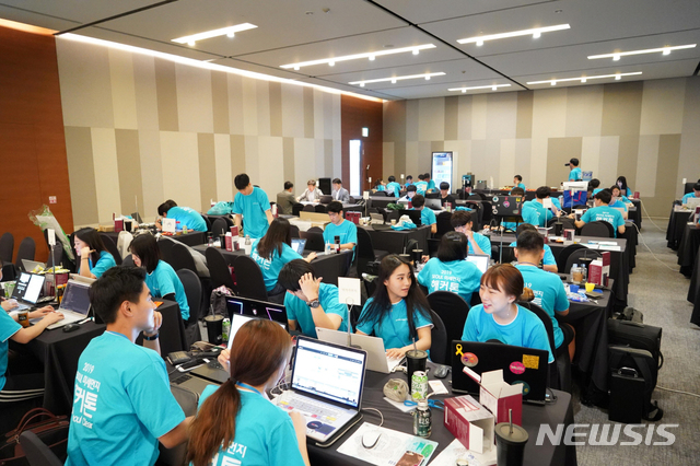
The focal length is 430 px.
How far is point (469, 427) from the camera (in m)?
1.712
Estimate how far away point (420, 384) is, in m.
2.018
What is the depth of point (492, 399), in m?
1.756
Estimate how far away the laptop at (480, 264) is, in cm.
408.2
